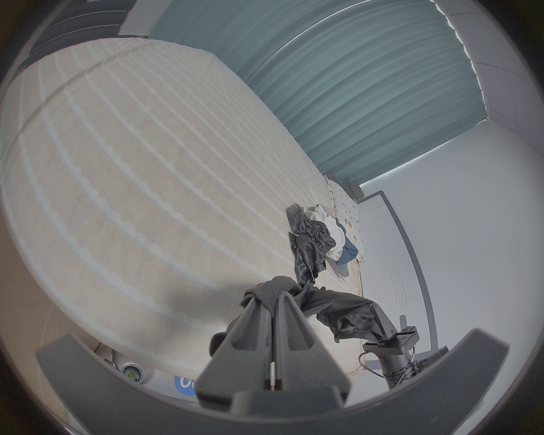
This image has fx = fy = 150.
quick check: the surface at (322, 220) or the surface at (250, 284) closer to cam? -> the surface at (250, 284)
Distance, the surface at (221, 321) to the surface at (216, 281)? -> roughly 76 millimetres
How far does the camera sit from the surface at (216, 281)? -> roughly 258 millimetres
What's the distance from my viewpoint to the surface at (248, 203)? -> roughly 416 millimetres
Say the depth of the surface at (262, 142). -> roughly 649 millimetres
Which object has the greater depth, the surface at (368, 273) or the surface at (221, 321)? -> the surface at (368, 273)
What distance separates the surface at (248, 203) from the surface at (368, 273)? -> roughly 1028 millimetres
